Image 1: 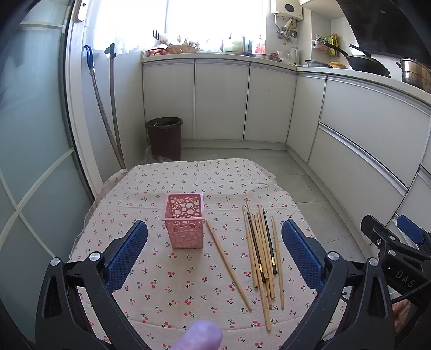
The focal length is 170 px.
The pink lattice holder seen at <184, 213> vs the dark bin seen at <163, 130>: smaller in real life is the pink lattice holder.
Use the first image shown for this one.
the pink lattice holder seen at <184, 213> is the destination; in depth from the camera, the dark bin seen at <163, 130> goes closer
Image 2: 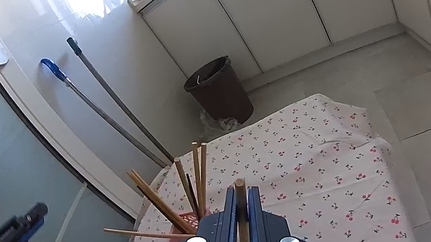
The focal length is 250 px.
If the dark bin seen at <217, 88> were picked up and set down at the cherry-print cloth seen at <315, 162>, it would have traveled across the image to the right.
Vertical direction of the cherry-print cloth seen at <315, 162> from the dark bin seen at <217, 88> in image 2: down
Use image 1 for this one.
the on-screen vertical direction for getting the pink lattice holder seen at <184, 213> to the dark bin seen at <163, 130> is up
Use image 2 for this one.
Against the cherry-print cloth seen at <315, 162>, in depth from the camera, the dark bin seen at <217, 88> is farther.
